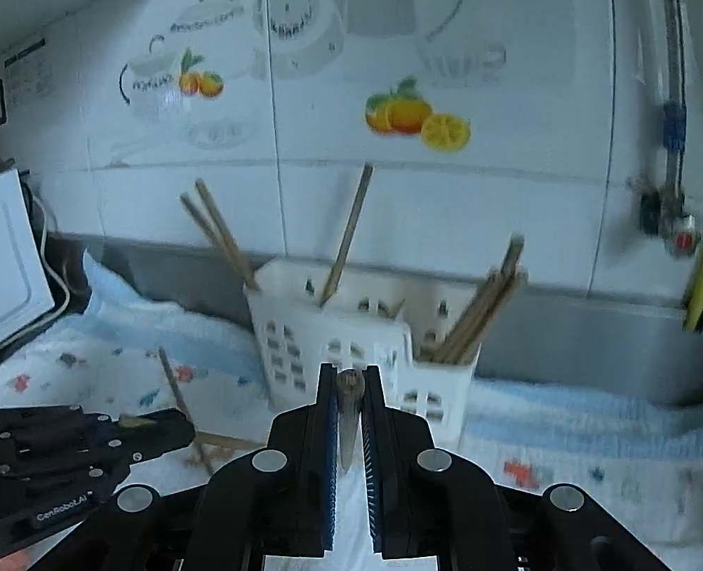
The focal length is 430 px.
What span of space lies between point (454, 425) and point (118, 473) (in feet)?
0.855

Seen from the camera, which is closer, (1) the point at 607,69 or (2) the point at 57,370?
(1) the point at 607,69

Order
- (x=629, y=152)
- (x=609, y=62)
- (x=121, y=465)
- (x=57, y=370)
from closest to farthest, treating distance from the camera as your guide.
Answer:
(x=121, y=465), (x=609, y=62), (x=629, y=152), (x=57, y=370)

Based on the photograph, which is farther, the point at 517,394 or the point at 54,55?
the point at 54,55

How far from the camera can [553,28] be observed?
29.2cm

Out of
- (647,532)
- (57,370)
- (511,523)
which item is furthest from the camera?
(57,370)

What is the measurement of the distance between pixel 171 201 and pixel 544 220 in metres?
0.438

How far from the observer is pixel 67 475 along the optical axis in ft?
0.495

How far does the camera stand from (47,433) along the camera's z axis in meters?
0.184

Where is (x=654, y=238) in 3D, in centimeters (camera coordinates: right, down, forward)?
(29.0, -4.2, 33.8)

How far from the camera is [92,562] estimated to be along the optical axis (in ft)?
0.174

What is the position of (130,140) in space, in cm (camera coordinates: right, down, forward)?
(-29.1, -18.9, 49.4)

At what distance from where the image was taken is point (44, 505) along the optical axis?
12.4cm

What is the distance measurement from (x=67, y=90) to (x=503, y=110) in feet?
1.949

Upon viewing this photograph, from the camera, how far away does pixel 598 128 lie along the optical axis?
1.044 feet

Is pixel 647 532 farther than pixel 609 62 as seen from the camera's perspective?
No

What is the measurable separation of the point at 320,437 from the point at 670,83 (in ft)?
1.205

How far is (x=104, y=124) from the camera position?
49.7 cm

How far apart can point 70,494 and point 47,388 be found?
0.400 metres

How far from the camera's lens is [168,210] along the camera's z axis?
0.523m

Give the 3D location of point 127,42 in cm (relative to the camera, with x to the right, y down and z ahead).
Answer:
(-28.3, -30.5, 42.9)

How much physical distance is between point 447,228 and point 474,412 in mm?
184

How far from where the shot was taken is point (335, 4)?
34.4cm
